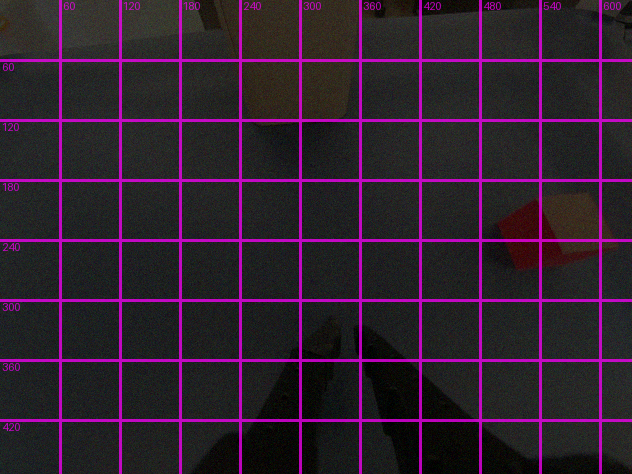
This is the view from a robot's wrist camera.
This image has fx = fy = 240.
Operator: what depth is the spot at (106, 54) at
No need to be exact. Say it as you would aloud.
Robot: twenty-two centimetres
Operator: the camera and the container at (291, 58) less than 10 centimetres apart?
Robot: no
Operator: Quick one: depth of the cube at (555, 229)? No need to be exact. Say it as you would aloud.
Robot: twelve centimetres
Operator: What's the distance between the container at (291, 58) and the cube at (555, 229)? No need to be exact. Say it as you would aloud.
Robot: seventeen centimetres
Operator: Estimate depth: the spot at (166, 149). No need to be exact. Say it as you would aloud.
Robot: eighteen centimetres
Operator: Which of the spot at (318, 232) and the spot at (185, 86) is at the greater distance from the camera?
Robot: the spot at (185, 86)
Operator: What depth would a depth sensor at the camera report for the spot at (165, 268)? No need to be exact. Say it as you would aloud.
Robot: fifteen centimetres
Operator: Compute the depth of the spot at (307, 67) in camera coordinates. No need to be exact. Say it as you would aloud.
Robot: fifteen centimetres
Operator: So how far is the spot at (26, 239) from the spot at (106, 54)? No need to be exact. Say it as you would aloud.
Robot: eighteen centimetres
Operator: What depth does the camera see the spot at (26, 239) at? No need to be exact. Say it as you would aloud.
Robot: sixteen centimetres
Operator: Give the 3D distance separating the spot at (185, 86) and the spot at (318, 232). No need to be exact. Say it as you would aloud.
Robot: seventeen centimetres
